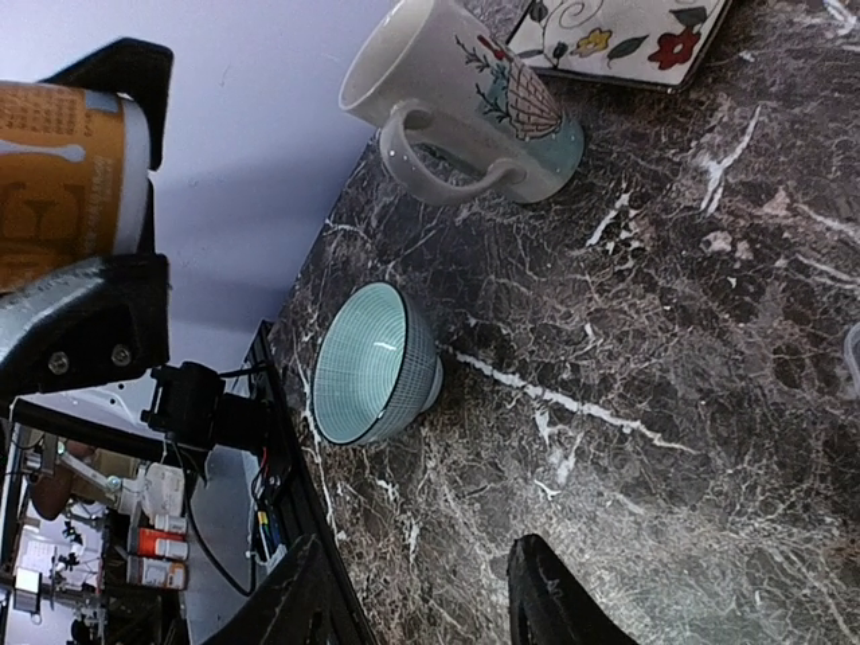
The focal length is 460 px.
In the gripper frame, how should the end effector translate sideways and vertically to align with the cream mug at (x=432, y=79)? Go 6 millimeters right and 107 millimeters up.
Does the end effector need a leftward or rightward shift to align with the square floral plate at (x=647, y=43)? It's right for the square floral plate at (x=647, y=43).
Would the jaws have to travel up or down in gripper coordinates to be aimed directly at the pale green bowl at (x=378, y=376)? The gripper should go down.
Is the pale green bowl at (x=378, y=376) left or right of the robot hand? Hmm, left.
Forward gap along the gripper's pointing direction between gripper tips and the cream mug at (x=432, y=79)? 175 millimeters or so.
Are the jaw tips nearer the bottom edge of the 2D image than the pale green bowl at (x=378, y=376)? Yes.
